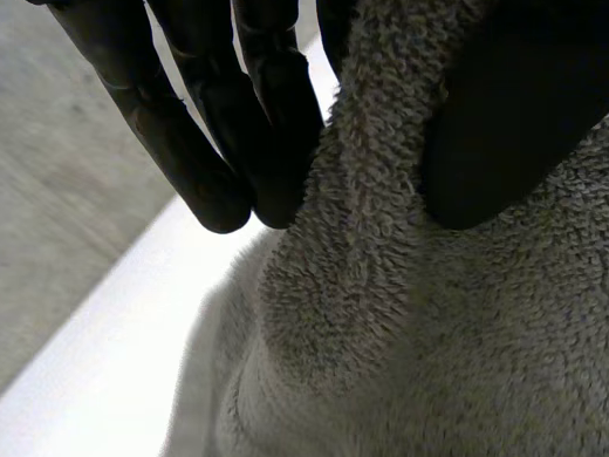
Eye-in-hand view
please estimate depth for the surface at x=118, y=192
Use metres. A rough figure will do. About 0.57m
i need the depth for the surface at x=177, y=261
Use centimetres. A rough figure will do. About 45cm
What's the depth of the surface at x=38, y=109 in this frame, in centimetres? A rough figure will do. About 52cm
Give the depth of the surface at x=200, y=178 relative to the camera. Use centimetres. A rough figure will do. About 12cm
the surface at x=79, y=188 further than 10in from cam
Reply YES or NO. YES
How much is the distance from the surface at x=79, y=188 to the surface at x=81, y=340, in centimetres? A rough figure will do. About 18cm
